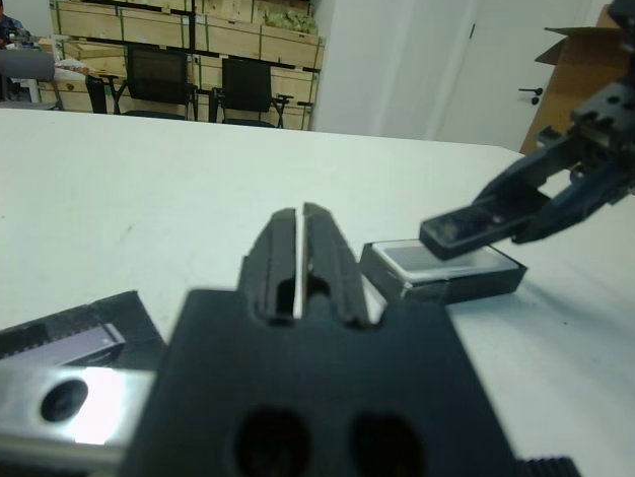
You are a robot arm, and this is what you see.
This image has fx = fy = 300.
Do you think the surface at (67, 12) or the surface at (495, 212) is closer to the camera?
The surface at (495, 212).

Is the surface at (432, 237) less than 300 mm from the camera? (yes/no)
Yes.

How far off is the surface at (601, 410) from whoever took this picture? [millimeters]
146 mm.

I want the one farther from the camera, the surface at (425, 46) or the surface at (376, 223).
The surface at (425, 46).

